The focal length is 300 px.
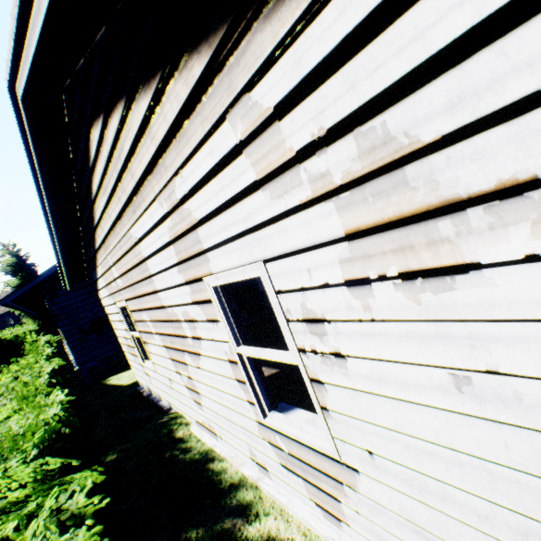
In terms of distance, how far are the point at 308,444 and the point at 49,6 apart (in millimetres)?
3697

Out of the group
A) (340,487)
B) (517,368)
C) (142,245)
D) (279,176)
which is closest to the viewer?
(517,368)

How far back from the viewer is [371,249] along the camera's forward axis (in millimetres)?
1387

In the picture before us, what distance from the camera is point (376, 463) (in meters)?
1.94

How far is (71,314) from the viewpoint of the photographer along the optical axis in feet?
40.1

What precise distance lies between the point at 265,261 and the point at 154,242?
2.09 metres

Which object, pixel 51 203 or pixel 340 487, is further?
pixel 51 203

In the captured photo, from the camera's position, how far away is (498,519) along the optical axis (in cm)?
140

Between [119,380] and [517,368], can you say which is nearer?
[517,368]

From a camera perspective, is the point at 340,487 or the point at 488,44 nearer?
the point at 488,44

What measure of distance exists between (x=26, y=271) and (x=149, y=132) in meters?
40.8

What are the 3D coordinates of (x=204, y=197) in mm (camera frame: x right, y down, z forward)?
(-525, -583, 2365)

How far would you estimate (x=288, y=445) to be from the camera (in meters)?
2.83

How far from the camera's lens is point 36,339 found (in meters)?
9.34

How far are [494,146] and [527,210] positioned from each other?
0.23m

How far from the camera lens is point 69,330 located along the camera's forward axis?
12.1 metres

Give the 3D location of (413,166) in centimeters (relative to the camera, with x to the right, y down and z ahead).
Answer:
(55, -40, 111)

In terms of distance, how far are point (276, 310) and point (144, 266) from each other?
2840 millimetres

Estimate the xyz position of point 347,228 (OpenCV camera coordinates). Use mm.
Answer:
(383, -210, 1445)

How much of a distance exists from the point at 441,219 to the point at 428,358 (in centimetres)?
66

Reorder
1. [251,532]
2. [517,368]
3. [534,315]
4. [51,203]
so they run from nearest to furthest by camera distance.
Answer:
[534,315] < [517,368] < [251,532] < [51,203]

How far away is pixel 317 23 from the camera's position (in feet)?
3.91

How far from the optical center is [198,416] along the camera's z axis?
5004 millimetres
